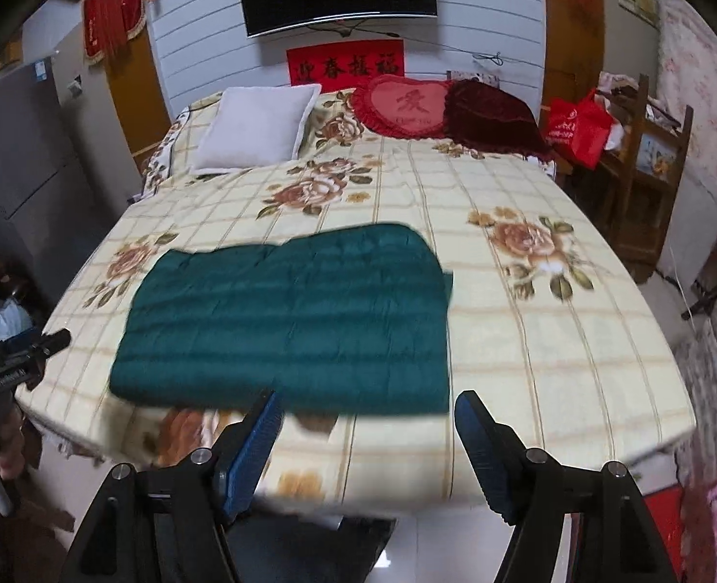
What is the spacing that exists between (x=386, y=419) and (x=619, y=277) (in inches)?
20.62

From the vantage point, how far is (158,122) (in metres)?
1.083

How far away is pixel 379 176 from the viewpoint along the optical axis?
28.59 inches

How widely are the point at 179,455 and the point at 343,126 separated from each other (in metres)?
1.175

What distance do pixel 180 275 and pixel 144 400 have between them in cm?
19.6

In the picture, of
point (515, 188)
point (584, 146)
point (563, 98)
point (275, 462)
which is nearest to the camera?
point (275, 462)

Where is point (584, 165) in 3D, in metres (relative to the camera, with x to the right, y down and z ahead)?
(0.871, -0.517, 0.851)

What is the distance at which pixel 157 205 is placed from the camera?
2.632 feet

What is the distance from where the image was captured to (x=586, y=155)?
2.705 feet

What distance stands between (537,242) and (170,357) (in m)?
0.629

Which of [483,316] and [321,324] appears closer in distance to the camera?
[321,324]

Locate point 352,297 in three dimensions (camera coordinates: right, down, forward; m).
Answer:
(-0.007, 0.007, 0.336)

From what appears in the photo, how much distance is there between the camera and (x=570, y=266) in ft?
1.474

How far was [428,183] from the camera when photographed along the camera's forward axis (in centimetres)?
68.1

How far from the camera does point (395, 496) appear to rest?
248mm

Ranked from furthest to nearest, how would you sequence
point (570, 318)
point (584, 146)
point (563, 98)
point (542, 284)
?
point (563, 98)
point (584, 146)
point (542, 284)
point (570, 318)

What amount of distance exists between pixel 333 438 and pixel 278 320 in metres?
0.144

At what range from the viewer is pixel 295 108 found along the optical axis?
2.960 feet

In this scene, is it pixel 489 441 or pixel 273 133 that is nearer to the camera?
pixel 489 441

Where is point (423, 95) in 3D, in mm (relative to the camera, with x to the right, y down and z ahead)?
(255, -795, 1004)

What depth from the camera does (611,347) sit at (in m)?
0.324

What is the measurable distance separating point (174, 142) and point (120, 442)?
114.0 centimetres

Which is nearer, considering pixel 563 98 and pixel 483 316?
pixel 483 316
